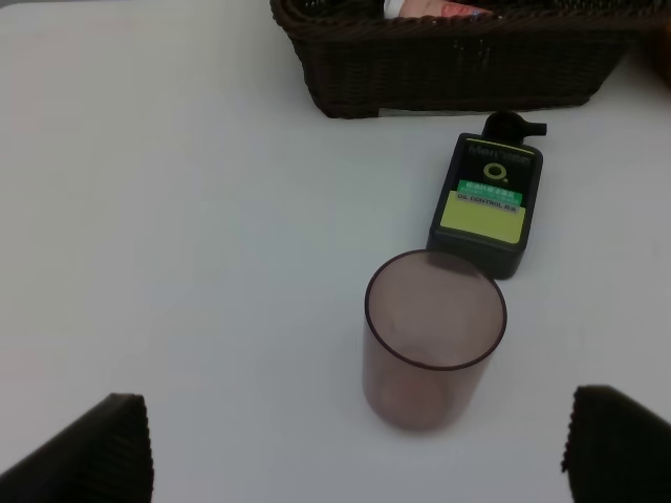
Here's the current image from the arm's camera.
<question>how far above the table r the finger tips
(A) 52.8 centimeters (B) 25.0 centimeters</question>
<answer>B</answer>
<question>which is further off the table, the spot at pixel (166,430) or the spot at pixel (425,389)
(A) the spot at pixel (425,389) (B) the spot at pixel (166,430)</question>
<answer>A</answer>
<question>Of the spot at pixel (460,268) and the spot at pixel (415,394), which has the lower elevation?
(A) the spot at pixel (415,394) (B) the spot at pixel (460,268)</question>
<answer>A</answer>
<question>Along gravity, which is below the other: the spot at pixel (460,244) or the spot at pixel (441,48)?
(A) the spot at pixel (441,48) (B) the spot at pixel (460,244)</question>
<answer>B</answer>
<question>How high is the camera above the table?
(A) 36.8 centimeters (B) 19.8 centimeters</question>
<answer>A</answer>
